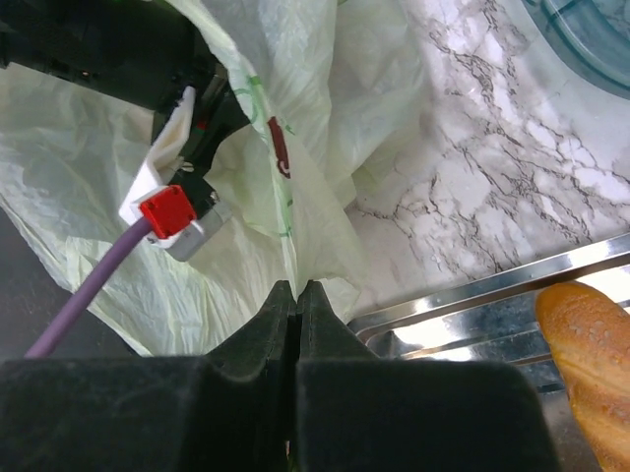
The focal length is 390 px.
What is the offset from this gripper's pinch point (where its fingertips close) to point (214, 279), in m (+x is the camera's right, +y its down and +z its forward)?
(-0.059, 0.007, 0.095)

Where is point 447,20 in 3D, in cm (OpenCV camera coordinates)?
(9.2, -15.4, 27.1)

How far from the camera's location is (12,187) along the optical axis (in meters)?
0.242

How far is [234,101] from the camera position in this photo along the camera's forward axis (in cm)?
19.0

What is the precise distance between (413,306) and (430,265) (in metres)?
0.034

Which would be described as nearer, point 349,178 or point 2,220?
point 349,178

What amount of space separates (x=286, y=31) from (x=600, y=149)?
206mm

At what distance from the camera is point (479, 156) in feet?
0.889

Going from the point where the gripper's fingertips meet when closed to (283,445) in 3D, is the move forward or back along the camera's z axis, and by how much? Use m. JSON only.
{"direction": "back", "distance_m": 0.082}

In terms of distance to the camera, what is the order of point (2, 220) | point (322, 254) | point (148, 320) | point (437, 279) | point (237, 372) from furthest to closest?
point (2, 220)
point (437, 279)
point (148, 320)
point (322, 254)
point (237, 372)

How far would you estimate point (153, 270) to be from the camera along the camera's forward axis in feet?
0.825

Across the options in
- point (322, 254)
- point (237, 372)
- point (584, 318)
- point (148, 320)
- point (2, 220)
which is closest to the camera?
point (237, 372)

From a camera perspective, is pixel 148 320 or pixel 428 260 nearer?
pixel 148 320

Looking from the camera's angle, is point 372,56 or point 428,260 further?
point 428,260

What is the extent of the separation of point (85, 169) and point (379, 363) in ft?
0.929

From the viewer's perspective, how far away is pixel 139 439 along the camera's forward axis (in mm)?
30

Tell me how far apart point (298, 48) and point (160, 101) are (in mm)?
80

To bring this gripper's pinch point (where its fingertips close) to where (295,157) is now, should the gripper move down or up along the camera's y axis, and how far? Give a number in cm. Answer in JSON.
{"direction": "up", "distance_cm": 5.0}

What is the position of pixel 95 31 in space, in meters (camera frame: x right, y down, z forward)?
(-0.100, -0.093, 0.173)

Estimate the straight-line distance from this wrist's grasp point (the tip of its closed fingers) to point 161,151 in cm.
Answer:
9.6

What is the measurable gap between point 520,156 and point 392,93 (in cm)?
9.7

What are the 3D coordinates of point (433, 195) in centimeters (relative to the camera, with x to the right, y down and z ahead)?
(8.6, -3.2, 28.8)

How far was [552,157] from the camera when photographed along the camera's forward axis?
0.252m

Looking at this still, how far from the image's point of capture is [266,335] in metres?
0.089

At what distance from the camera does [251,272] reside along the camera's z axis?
0.797ft

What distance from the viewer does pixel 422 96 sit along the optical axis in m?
0.283

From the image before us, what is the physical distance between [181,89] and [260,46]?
54 millimetres
